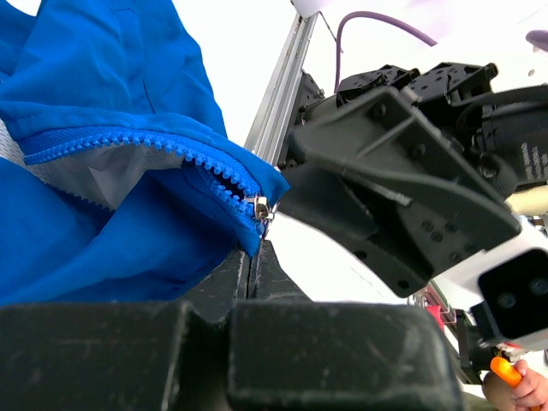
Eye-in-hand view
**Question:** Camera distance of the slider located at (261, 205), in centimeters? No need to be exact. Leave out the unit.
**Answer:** 13

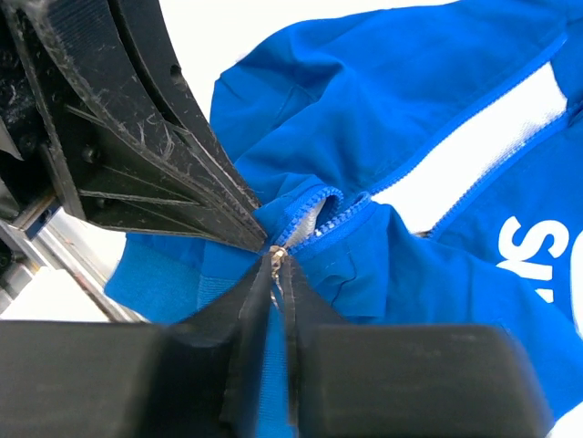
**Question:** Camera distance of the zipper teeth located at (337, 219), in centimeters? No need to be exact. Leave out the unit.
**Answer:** 17

